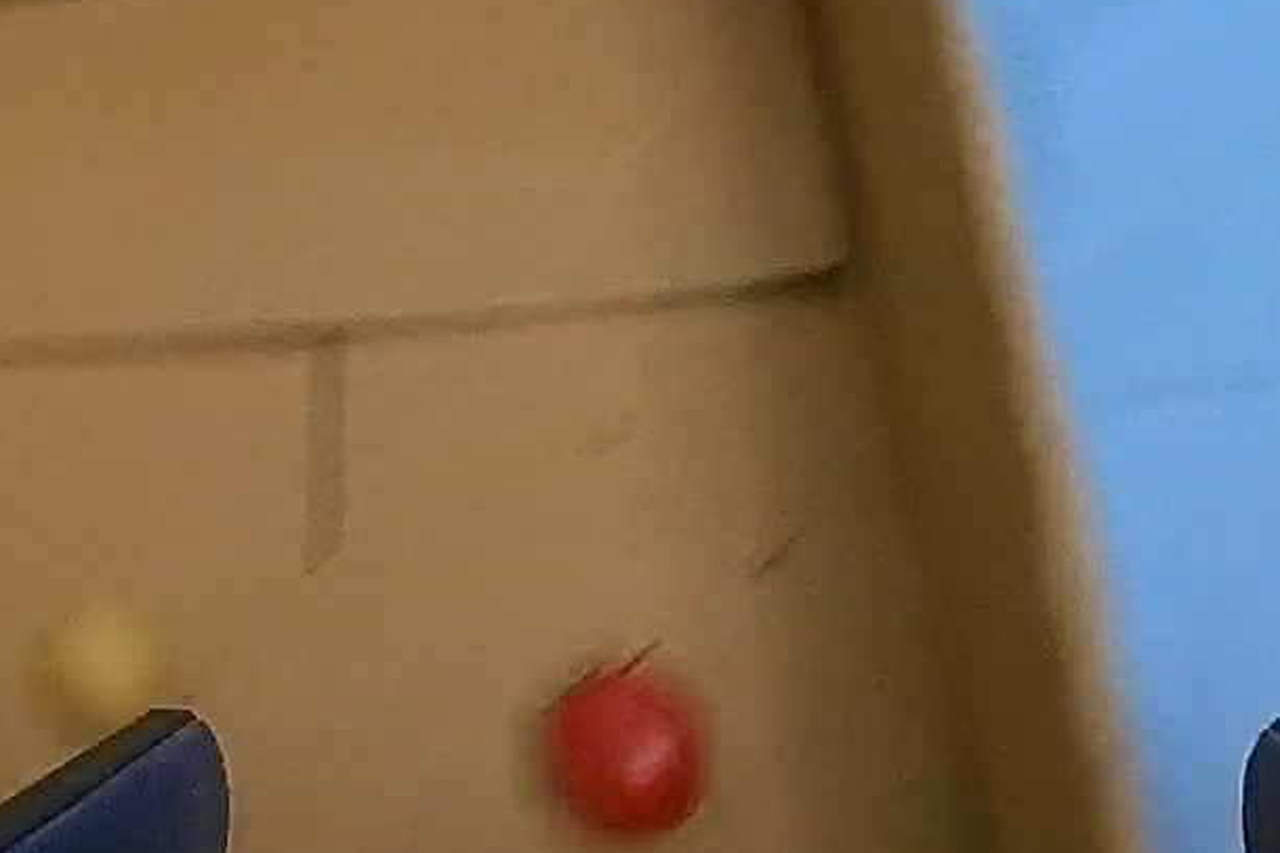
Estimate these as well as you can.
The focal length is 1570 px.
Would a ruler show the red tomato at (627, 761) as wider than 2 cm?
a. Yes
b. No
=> a
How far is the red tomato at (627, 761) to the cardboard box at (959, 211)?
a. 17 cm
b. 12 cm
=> b
